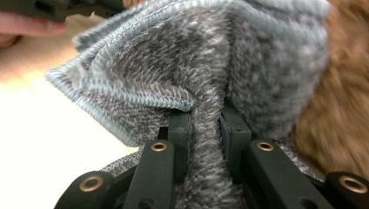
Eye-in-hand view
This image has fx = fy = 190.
Q1. Less than 0.19 meters between the lens and the grey cloth located at x=204, y=130? Write 1 for yes and 0 for no.
A1. 1

Q2. distance camera point x=154, y=122
In m, please. Number only.
A2. 0.094

Q3. Find the real distance, not the image one, between point x=71, y=90 and the grey cloth located at x=204, y=130. In m, please. Number only.
A3. 0.061

Q4. From the camera, how far is point x=43, y=155 (m)? Number only.
A4. 0.139

Q5. I want to know how far point x=123, y=46 is from the camera. In m, please. Number only.
A5. 0.079

Q6. Say how far point x=154, y=122 is from point x=123, y=46. In m, please. Number only.
A6. 0.038

Q7. Report the depth value at point x=102, y=110. In m, please. Number only.
A7. 0.086

